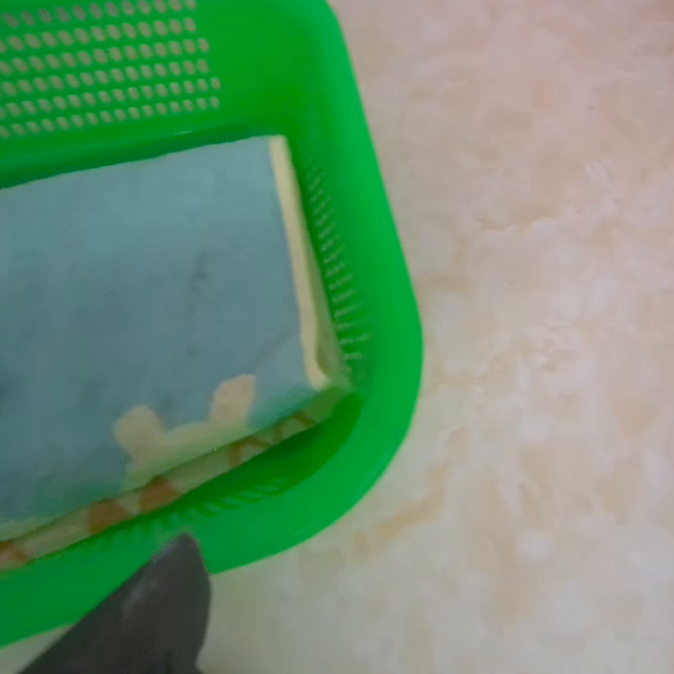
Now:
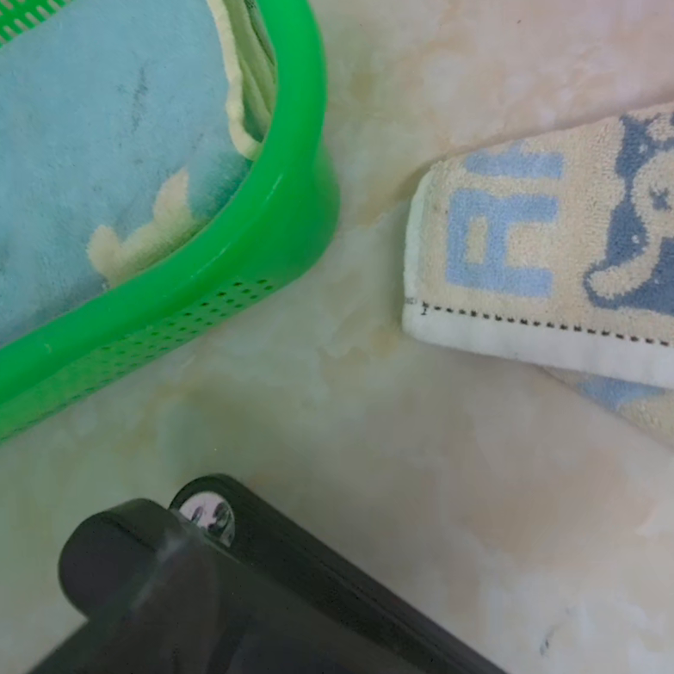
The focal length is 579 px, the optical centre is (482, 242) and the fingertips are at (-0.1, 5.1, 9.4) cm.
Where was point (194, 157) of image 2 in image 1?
[261, 371]
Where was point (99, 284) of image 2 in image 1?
[122, 462]
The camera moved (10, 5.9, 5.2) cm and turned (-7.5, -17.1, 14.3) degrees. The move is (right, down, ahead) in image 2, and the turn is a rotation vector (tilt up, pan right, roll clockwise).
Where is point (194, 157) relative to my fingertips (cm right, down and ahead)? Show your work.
Same point in image 1: (261, 371)
Lens distortion: small
Corrected for the turn = (261, 371) rotated by (7.5, 17.1, -14.3) degrees = (471, 314)
Disparity in x = 471 - 194 = 277 px
Pixels from centre = 471 - 482 = -11 px
Depth = (focal length * move right - pixels from centre * move ahead) / disparity = (579 * 10 - (-11) * 5.2) / 277 = (5790 - (-57.2)) / 277 = 5847.2 / 277 = 21.1 cm
Right of the camera ~ -10.5 cm
Down from the camera ~ -2.9 cm
From the fingertips = (right, down, depth) - fingertips = (-10.5, -2.9, 21.1) - (-0.1, 5.1, 9.4) = (-10.4, -8.0, 11.7) cm
Would closing now pinch that exact spot? no
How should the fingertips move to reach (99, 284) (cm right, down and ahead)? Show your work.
Same point in image 1: (122, 462)
Lens distortion: small
Corrected for the turn = (122, 462) rotated by (7.5, 17.1, -14.3) degrees = (382, 410)
Disparity in x = 382 - 99 = 283 px
Pixels from centre = 382 - 482 = -100 px
Depth = (focal length * move right - pixels from centre * move ahead) / disparity = (579 * 10 - (-100) * 5.2) / 283 = (5790 - (-520)) / 283 = 6310 / 283 = 22.3 cm
Right of the camera = (x - centre x) * depth / focal length = (99 - 482) * 22.3 / 579 = -14.8 cm
Down from the camera = (y - centre y) * depth / focal length = (284 - 242) * 22.3 / 579 = 1.6 cm
From the fingertips = (right, down, depth) - fingertips = (-14.8, 1.6, 22.3) - (-0.1, 5.1, 9.4) = (-14.7, -3.5, 12.9) cm
Would closing now pinch that exact spot? no
